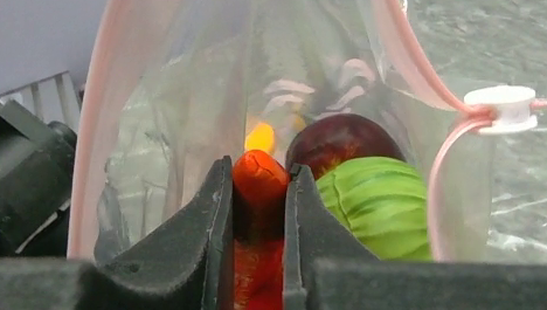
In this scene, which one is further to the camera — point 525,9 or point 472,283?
point 525,9

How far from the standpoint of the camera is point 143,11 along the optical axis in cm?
10.9

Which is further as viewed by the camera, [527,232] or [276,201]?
[527,232]

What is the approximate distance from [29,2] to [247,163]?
55.3 cm

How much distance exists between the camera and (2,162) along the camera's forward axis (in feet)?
1.031

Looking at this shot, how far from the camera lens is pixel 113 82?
0.113m

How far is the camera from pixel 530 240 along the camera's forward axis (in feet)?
1.258

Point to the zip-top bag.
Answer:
(307,43)

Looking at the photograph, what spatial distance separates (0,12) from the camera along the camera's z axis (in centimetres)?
56.6

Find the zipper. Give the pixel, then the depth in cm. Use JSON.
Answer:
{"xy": [132, 8], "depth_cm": 10.8}

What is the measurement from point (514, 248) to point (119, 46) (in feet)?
1.175

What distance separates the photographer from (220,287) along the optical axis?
0.074 metres

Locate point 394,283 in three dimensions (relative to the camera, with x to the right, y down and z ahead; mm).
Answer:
(8, 8, 34)

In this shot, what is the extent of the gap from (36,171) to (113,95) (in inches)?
9.30

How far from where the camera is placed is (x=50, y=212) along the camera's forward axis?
1.101 ft

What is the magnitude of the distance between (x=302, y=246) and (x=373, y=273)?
5.3 centimetres

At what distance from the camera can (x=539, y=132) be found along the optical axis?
45.9 cm

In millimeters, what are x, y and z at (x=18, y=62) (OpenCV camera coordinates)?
(-308, -112, 610)

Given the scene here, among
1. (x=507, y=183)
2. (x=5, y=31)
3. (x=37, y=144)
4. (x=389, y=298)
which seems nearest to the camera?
(x=389, y=298)
